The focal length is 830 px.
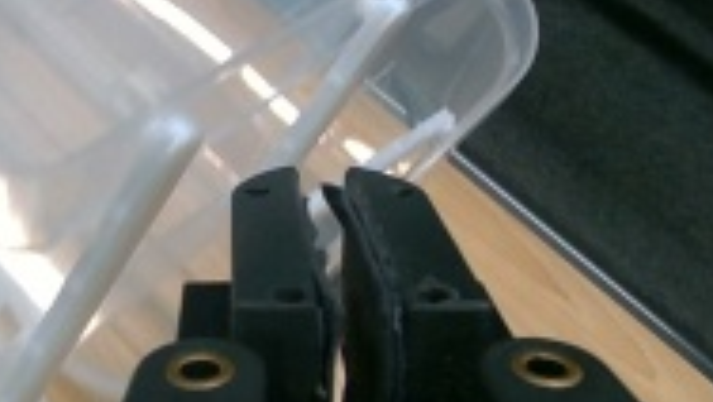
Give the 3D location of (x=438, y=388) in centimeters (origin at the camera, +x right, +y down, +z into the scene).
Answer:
(0.8, 1.9, 8.5)

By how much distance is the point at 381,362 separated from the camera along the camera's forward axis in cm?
8.7

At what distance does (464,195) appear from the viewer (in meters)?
0.41

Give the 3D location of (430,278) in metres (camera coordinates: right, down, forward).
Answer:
(0.008, 0.008, 0.090)

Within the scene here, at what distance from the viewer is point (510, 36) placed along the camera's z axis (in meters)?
0.28

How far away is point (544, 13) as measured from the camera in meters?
1.63

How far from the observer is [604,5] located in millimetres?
1707

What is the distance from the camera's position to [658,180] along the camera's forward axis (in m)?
1.48

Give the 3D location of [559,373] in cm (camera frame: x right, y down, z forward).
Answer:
(1.8, 1.6, 7.9)

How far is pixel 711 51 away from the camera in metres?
1.73

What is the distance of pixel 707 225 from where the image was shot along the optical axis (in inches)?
57.23

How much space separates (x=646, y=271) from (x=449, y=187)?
103.4 cm

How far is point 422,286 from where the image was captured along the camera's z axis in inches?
3.47
